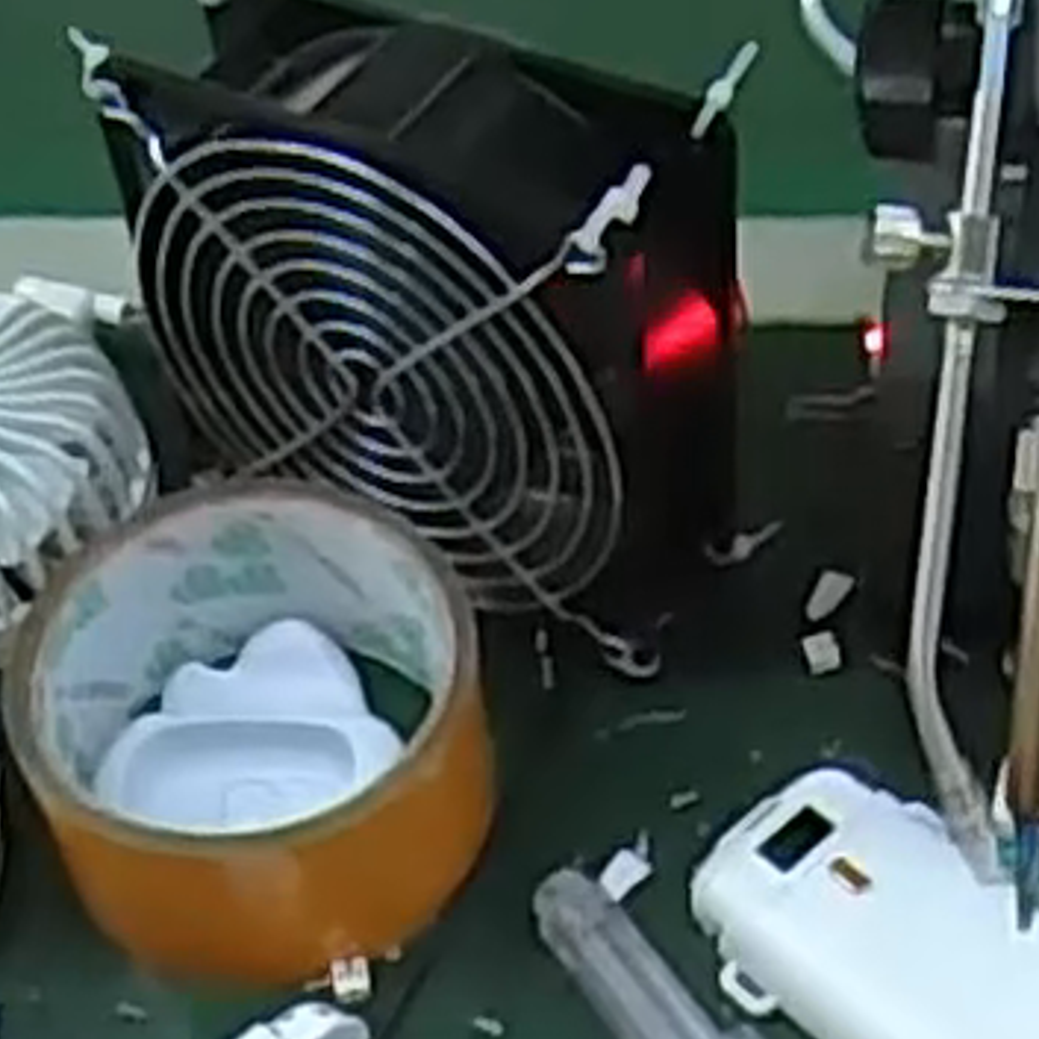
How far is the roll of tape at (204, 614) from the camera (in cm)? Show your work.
Edge pixels: (253, 479), (253, 985)
Real size ≈ 9.7 cm
Size in the image = 985 - 479 = 506 px
Focal length ≈ 2060 px
Distance = focal length × real size / size in the image = 2060 × 9.7 / 506 = 39.5 cm
